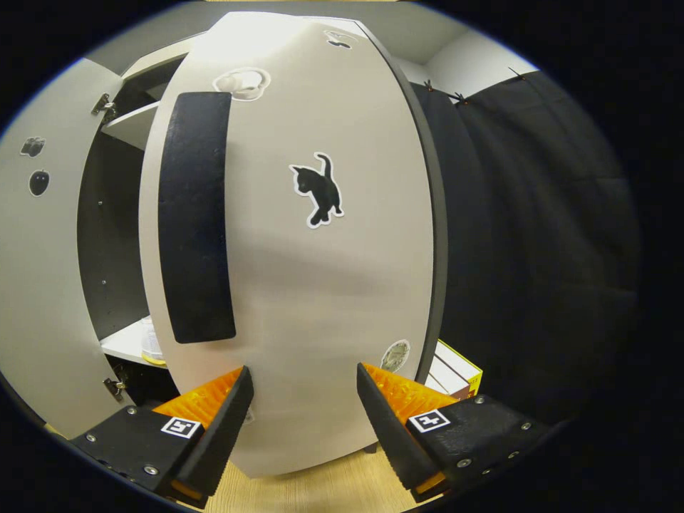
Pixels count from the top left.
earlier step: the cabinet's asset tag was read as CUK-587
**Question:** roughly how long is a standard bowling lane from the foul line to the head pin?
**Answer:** 60 feet, about 18 metres

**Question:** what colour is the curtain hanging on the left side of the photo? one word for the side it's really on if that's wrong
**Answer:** right

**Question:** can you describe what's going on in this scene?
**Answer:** a two-fingered gripper with orange pads is facing a pale door or panel with a dark strip and several stickers on it. to the left there's an open door and some shelves, and a dark curtain hangs on the right. the floor at the bottom looks like light wood.

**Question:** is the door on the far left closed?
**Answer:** no, it's open

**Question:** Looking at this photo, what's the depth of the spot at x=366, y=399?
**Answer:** 11.5 cm.

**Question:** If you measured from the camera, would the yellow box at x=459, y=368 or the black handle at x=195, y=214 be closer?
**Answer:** The black handle.

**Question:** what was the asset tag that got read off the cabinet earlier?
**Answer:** CUK-587

